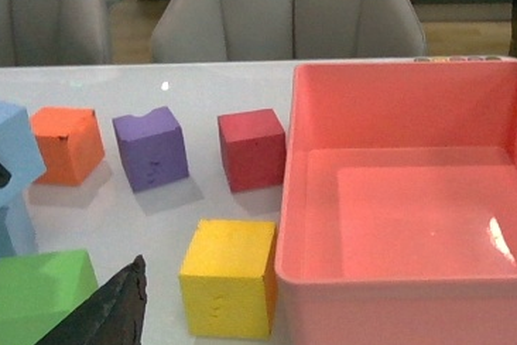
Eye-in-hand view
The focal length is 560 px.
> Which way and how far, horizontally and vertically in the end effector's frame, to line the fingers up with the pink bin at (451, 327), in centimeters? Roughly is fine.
right by 8, down by 19
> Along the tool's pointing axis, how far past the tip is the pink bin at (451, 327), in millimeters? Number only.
160
